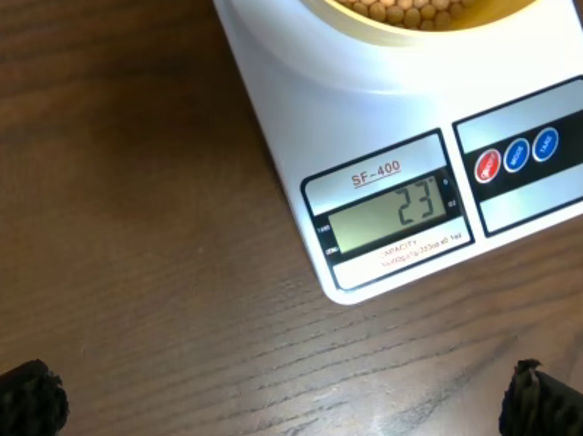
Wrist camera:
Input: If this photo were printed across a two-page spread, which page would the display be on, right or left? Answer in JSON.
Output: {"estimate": "right"}
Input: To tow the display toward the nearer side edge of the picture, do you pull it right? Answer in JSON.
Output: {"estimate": "yes"}
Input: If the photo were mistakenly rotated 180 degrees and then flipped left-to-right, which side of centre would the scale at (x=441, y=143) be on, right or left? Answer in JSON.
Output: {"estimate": "right"}
